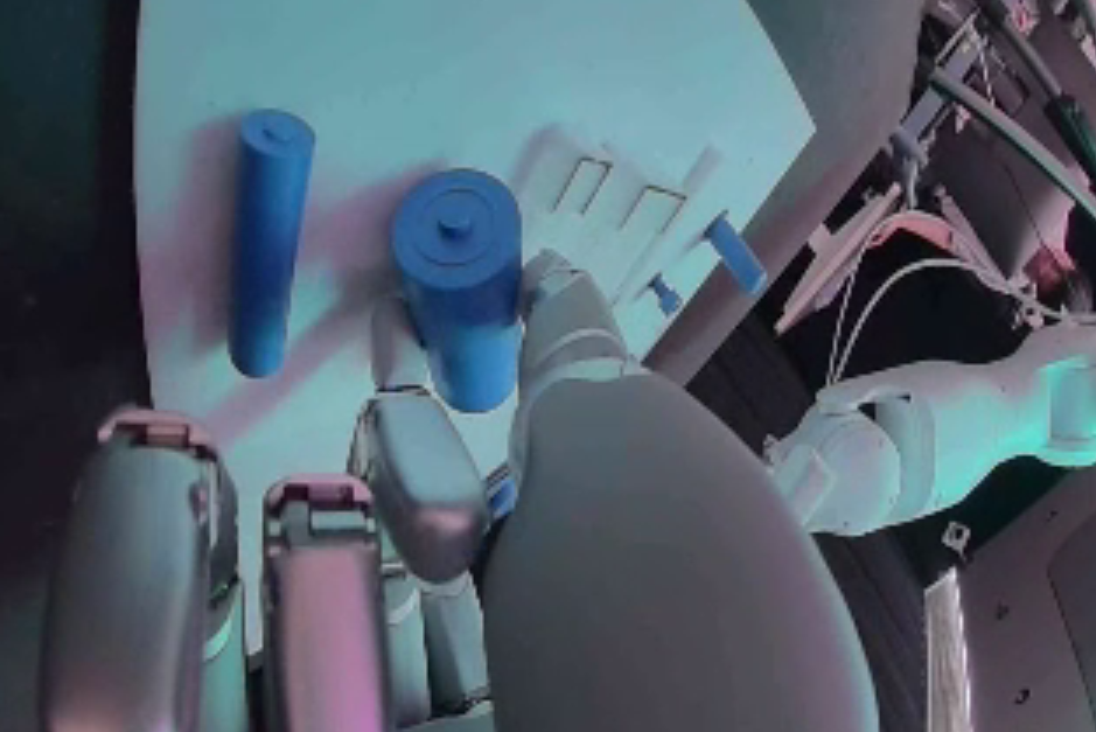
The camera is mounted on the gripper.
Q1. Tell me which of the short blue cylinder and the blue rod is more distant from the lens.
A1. The short blue cylinder.

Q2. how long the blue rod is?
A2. 48 millimetres.

